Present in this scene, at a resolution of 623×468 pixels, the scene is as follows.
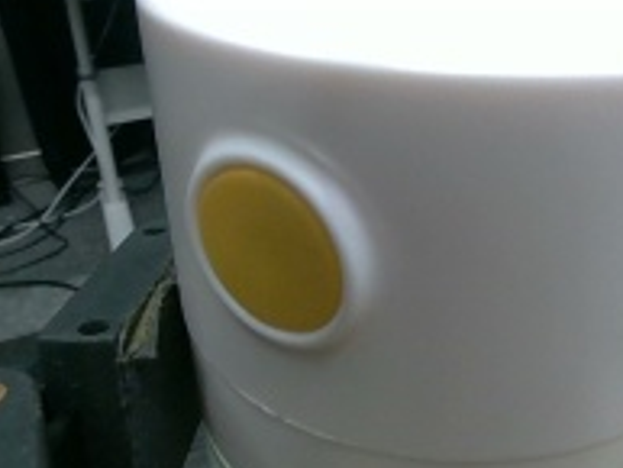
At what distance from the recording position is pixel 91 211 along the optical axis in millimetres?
2113

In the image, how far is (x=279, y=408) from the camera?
0.233ft

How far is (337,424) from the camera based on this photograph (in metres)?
0.068

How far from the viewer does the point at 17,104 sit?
87.75 inches

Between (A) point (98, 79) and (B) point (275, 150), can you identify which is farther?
(A) point (98, 79)

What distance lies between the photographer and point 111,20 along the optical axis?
6.990ft

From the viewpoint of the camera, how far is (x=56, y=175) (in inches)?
87.05

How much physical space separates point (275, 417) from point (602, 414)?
0.106 feet

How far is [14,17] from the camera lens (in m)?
2.037

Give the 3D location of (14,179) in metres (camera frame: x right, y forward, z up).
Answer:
(-0.910, 2.253, 0.167)

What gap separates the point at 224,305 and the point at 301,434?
1.5 cm

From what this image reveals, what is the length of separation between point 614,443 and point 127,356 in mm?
51

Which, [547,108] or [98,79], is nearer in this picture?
[547,108]

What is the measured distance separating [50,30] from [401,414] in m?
2.229

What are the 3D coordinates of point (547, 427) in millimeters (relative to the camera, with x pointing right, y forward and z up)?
(22, 64, -18)

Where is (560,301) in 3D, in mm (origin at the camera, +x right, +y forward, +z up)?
(21, 57, -6)

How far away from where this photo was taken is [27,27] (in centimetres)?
205.8

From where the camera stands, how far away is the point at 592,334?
5.9cm

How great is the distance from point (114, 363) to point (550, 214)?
0.047m
